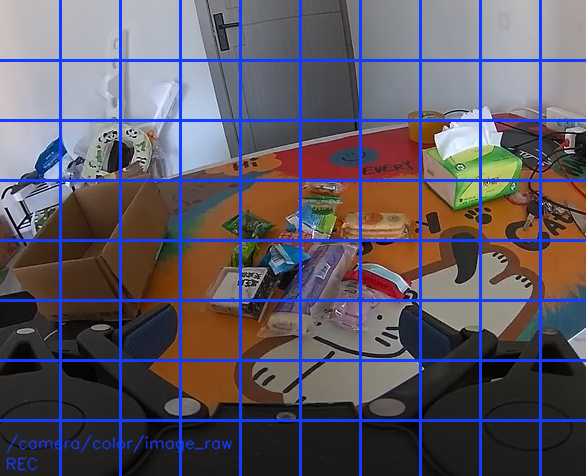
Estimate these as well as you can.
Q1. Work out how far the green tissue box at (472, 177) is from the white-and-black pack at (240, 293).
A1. About 331 mm.

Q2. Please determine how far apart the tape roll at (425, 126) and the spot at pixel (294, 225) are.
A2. About 388 mm.

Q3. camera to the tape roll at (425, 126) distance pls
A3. About 633 mm.

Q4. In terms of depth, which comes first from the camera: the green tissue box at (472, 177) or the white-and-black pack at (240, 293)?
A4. The white-and-black pack.

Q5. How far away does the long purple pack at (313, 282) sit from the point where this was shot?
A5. About 340 mm.

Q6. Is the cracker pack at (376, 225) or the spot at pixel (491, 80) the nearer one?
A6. The cracker pack at (376, 225).

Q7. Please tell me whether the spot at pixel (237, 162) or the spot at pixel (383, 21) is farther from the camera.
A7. The spot at pixel (383, 21).

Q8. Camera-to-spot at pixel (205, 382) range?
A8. About 296 mm.

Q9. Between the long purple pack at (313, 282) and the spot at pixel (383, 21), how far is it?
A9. About 1527 mm.

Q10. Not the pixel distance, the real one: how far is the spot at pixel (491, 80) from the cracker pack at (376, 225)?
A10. About 807 mm.

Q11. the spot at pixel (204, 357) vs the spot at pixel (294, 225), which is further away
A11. The spot at pixel (294, 225).

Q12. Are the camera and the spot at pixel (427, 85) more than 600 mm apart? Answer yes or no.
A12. Yes.

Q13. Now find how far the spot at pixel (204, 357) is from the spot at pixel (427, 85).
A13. About 1318 mm.

